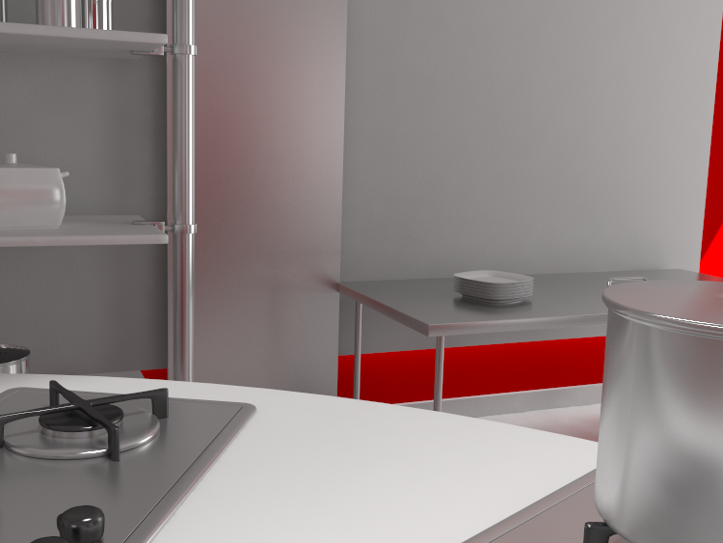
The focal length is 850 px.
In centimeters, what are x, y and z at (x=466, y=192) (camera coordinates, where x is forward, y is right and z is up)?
(322, 39, 30)

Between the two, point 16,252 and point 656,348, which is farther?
point 16,252

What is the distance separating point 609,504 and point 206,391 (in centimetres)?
56

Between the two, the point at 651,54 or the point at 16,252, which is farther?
the point at 651,54

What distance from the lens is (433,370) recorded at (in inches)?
143

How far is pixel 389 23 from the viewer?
3.00m

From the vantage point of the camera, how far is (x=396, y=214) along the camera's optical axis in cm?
312

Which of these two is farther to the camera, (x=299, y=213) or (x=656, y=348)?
(x=299, y=213)

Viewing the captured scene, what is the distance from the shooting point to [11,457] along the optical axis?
31.4 inches

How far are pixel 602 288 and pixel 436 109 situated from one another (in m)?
0.88

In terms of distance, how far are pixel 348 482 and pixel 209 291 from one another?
2.11 m

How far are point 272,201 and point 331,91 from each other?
421 millimetres

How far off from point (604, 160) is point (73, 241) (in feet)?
7.11

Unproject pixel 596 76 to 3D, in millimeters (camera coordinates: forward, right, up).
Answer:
(3360, 923, 766)

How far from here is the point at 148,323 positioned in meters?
2.84

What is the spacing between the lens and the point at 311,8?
2.81m

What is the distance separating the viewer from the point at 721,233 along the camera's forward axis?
4.13 m

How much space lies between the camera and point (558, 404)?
3.89 m

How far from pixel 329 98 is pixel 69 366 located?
48.1 inches

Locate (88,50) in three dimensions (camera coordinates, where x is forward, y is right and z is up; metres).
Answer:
(2.41, -0.77, 0.62)

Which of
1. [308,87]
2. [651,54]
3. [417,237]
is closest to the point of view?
[308,87]

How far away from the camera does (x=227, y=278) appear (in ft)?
9.33

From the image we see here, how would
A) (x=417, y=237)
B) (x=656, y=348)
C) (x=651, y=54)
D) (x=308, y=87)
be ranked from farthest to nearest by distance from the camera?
(x=651, y=54)
(x=417, y=237)
(x=308, y=87)
(x=656, y=348)
